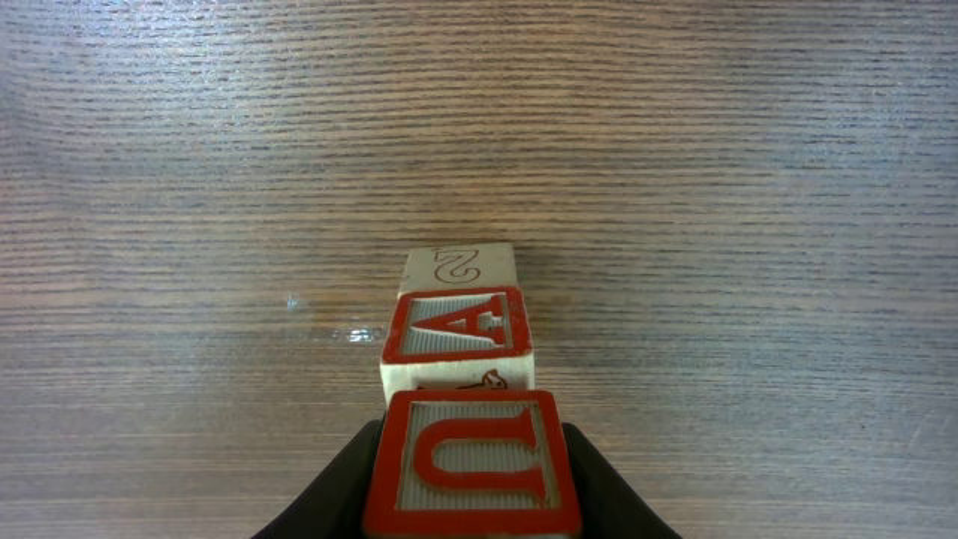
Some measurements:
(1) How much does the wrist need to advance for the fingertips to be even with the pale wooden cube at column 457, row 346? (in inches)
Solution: 0.4
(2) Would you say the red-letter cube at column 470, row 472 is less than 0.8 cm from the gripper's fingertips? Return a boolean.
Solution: False
